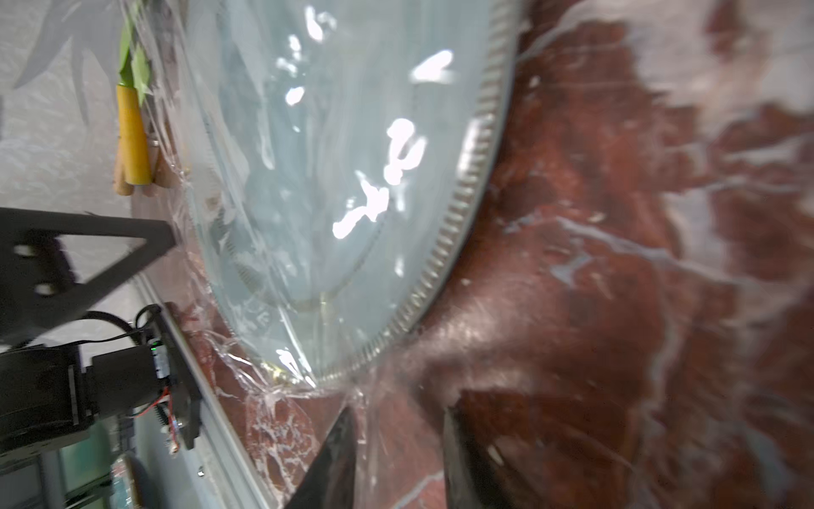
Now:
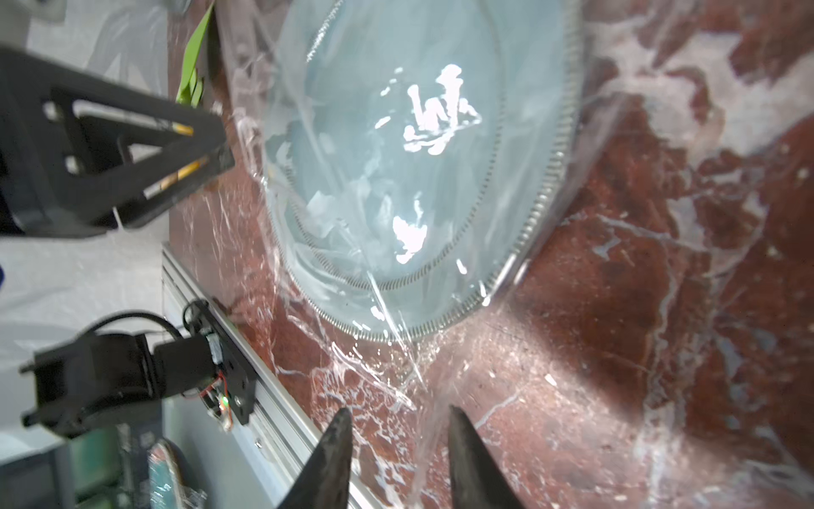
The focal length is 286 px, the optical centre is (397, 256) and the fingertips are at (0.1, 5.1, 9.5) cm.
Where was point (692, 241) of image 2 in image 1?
[706, 264]
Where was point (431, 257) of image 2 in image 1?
[344, 272]
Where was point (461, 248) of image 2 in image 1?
[375, 262]
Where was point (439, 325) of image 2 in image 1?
[360, 362]
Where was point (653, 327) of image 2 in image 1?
[641, 399]
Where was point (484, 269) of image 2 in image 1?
[402, 288]
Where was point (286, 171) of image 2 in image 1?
[208, 169]
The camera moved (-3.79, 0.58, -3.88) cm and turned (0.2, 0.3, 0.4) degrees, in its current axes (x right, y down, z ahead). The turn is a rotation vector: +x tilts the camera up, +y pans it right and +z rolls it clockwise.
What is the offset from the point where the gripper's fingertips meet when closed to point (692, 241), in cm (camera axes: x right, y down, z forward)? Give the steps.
In image 1: (706, 264)
Lens distortion: small
Corrected for the turn = (706, 264) rotated by (-0.2, -0.3, -0.4) degrees = (703, 263)
Parallax in y = 263 - 241 = 22 px
Pixels from centre = 263 - 256 = 7 px
Depth = (focal length · move down - pixels from centre · move ahead) / parallax = (286 · 0.58 - 7 · (-3.88)) / 22 = (165.88 - (-27.16)) / 22 = 193.04 / 22 = 8.8 cm
Right of the camera = (x - centre x) · depth / focal length = (692 - 397) · 8.8 / 286 = 9.1 cm
Down from the camera = (y - centre y) · depth / focal length = (241 - 256) · 8.8 / 286 = -0.5 cm
Offset = (right, down, depth) - fingertips = (9.1, -0.5, 8.8) - (0.1, 5.1, 9.5) = (9.0, -5.6, -0.7) cm
If I closed now, would that point be between the fingertips? no
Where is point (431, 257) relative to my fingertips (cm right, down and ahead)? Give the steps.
In image 1: (344, 272)
Lens distortion: small
Corrected for the turn = (344, 272) rotated by (-0.2, -0.3, -0.4) degrees = (343, 273)
Parallax in x = 343 - 431 = -88 px
Pixels from centre = 343 - 397 = -54 px
Depth = (focal length · move right - pixels from centre · move ahead) / parallax = (286 · (-3.79) - (-54) · (-3.88)) / (-88) = (-1083.94 - 209.52) / (-88) = -1293.46 / (-88) = 14.7 cm
Right of the camera = (x - centre x) · depth / focal length = (431 - 397) · 14.7 / 286 = 1.7 cm
Down from the camera = (y - centre y) · depth / focal length = (257 - 256) · 14.7 / 286 = 0.1 cm
Offset = (right, down, depth) - fingertips = (1.7, 0.1, 14.7) - (0.1, 5.1, 9.5) = (1.6, -5.0, 5.2) cm
If I closed now, would that point be between the fingertips? no
